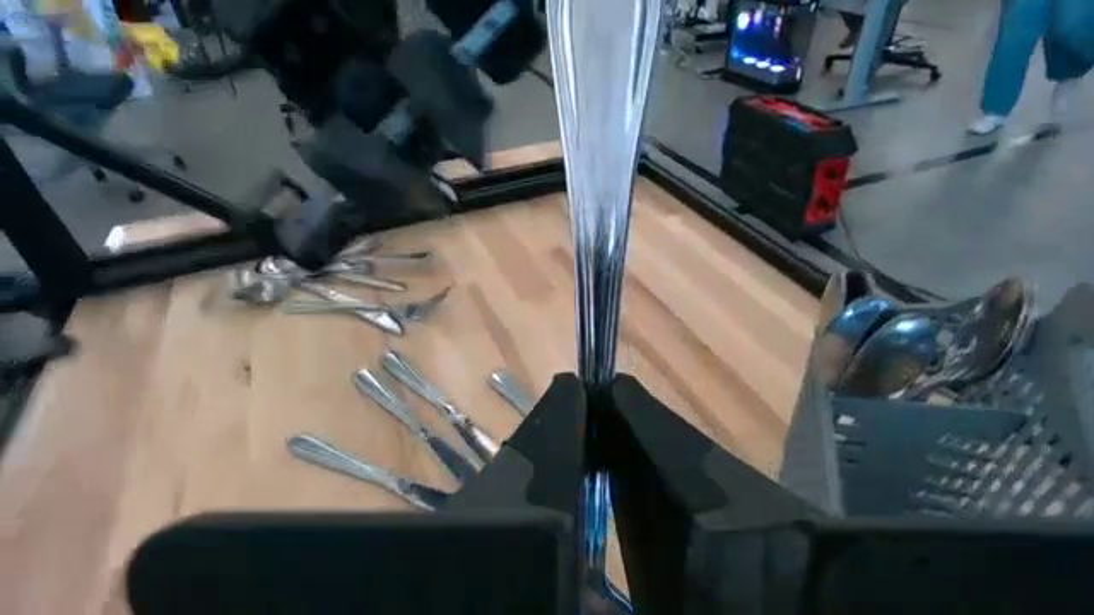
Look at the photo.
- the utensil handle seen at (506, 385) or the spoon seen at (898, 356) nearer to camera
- the spoon
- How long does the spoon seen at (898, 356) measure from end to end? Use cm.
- 5.1cm
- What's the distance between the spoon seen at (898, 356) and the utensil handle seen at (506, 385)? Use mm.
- 293mm
